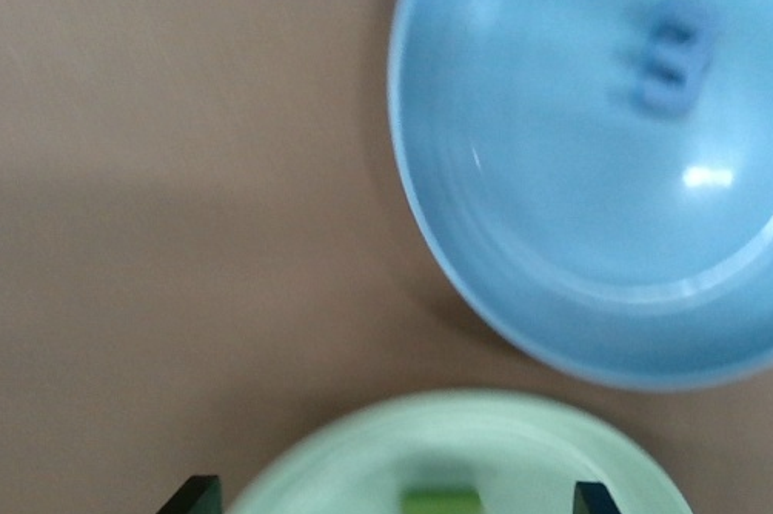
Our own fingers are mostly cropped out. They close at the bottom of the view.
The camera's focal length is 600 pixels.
Is the gripper more to the left than the blue plate at (x=652, y=239) is?
A: No B: Yes
Answer:
B: Yes
Tell me how much farther the gripper must advance to line up with the blue plate at (x=652, y=239).
A: 0.07 metres B: 0.13 metres
Answer:
A: 0.07 metres
